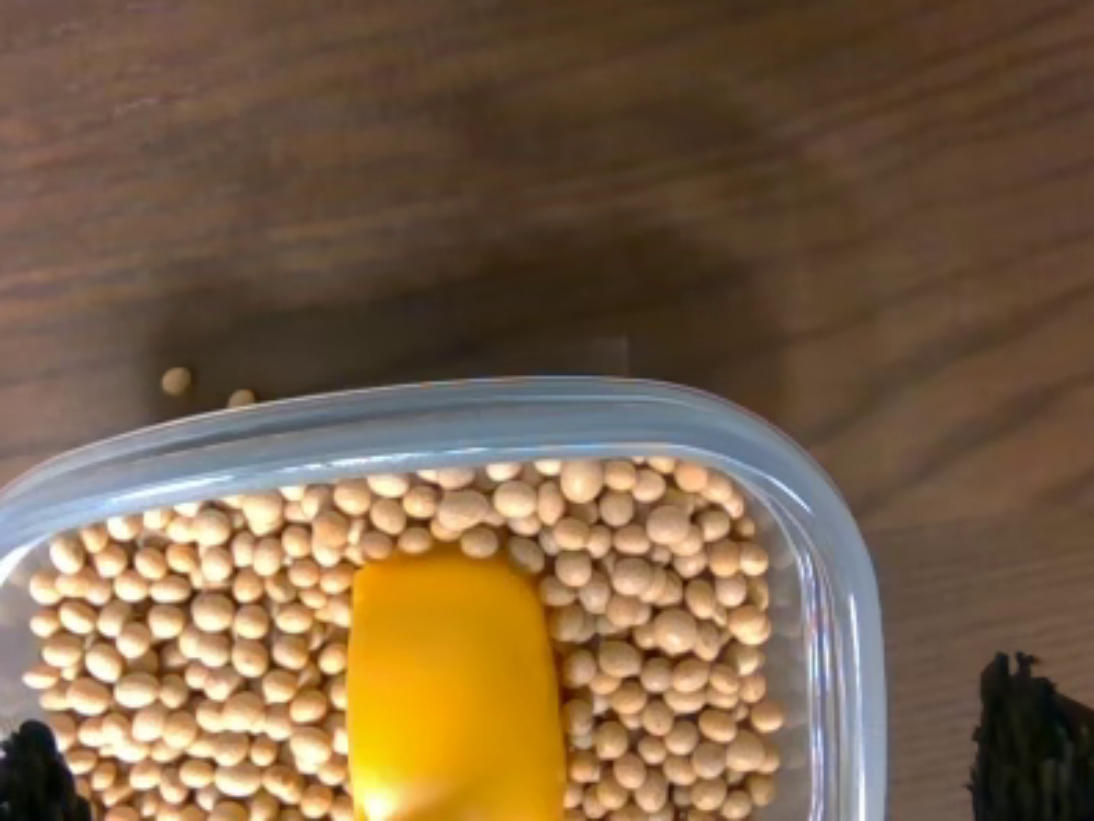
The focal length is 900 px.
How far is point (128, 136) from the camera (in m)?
0.19
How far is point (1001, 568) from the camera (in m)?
0.22
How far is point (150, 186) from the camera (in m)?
0.20
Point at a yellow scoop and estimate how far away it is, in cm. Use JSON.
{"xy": [457, 731], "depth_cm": 15.1}
